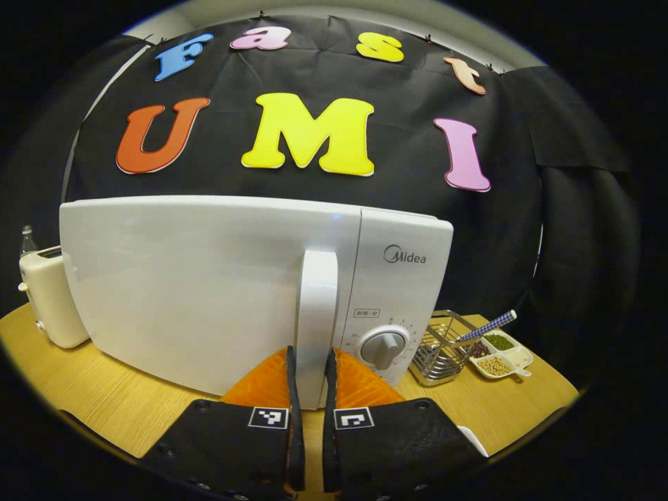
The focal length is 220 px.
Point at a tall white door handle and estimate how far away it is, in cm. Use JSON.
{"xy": [317, 314], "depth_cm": 12.5}
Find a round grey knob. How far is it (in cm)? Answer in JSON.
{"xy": [384, 347], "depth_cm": 15.9}
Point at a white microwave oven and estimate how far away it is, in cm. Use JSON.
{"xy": [209, 286], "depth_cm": 15.6}
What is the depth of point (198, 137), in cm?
50.9
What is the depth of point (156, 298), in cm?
15.6
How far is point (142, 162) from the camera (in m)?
0.486
